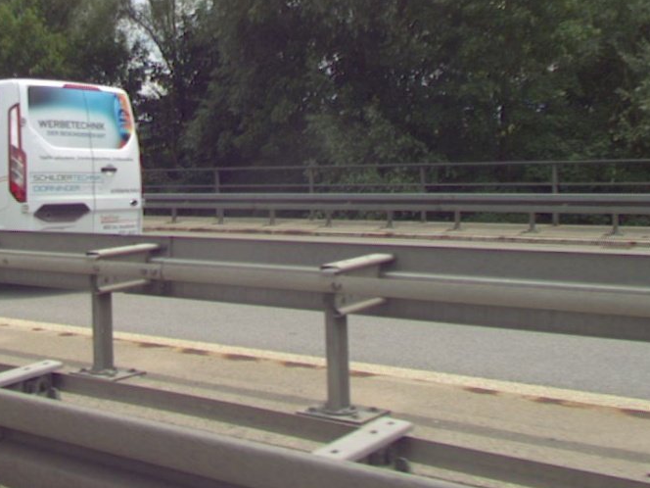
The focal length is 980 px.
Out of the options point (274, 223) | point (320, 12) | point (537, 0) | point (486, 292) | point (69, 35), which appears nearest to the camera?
point (486, 292)

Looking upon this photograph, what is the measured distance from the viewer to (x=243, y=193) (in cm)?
700

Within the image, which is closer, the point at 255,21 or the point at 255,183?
the point at 255,183

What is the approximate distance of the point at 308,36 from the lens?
27045 millimetres

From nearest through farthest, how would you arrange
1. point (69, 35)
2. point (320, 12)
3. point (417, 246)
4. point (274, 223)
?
point (417, 246) → point (274, 223) → point (320, 12) → point (69, 35)

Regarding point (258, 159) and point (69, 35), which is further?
point (69, 35)

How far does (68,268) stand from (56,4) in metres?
32.9

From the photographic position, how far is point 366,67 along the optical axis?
29.2 metres

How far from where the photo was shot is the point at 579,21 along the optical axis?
28538mm

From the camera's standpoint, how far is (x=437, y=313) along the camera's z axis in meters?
4.17

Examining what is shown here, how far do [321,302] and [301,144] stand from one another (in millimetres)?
2792

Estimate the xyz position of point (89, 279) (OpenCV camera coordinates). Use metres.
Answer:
(-1.23, 0.19, 5.02)

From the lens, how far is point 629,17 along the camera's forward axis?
29.6 meters

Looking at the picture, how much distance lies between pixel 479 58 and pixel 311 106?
19.4m

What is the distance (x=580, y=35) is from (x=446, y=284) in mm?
22007

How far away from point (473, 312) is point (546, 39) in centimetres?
2834

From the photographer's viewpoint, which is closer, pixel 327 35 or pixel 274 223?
pixel 274 223

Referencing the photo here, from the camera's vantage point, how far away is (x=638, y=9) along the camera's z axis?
88.7ft

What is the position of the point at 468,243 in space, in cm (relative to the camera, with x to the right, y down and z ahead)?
(55, -1, 406)

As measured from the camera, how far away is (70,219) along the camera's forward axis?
7.86 meters

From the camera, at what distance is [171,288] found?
4.84 m

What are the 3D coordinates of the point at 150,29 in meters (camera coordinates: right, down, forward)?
(-5.92, -7.07, 32.44)

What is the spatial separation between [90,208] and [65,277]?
2617 millimetres
